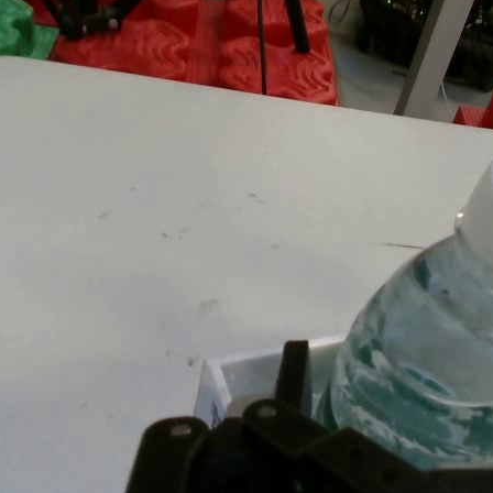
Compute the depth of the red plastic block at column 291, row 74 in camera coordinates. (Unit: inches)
26.9

